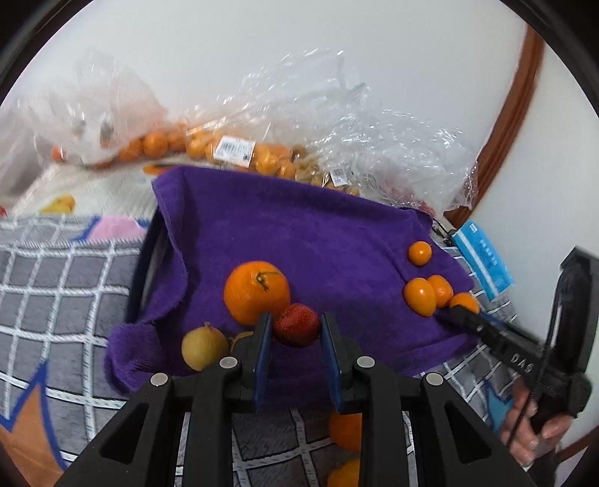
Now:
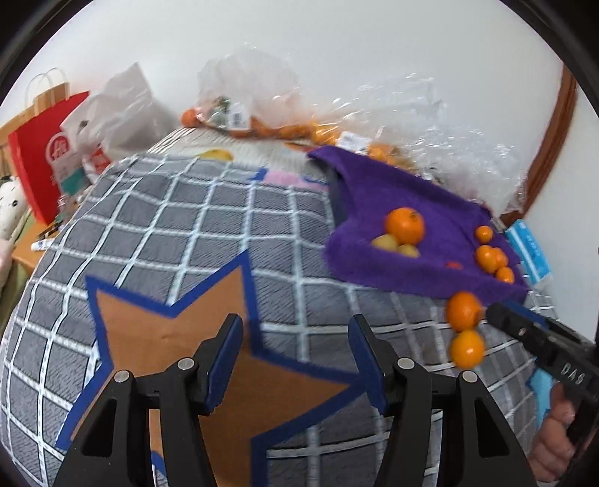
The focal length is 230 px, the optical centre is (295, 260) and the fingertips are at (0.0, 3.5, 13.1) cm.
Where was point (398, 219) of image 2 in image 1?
[239, 287]
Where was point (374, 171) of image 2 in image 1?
[248, 190]
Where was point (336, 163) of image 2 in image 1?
[165, 194]
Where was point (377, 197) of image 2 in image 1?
[248, 231]
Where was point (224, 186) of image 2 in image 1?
[48, 256]
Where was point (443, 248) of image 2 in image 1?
[352, 294]
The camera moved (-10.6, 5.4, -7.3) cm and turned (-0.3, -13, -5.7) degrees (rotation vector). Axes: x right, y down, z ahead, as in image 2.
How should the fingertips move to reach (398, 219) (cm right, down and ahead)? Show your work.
Match in image 1: (239, 287)
Lens distortion: too large to triangulate
Depth by eye ≈ 20.6 cm
Right of the camera ≈ 10.0 cm
Down from the camera ≈ -4.0 cm
Offset = (right, down, depth) - fingertips = (10.0, -4.0, 20.6) - (0.0, 3.5, 13.1) = (10.0, -7.5, 7.5) cm
Is that point where the fingertips would close? no
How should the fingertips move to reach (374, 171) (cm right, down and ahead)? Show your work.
Match in image 1: (248, 190)
Lens distortion: too large to triangulate
Depth by eye ≈ 30.5 cm
Right of the camera ≈ 11.6 cm
Down from the camera ≈ -13.1 cm
Offset = (right, down, depth) - fingertips = (11.6, -13.1, 30.5) - (0.0, 3.5, 13.1) = (11.6, -16.6, 17.4) cm
Is that point where the fingertips would close? no
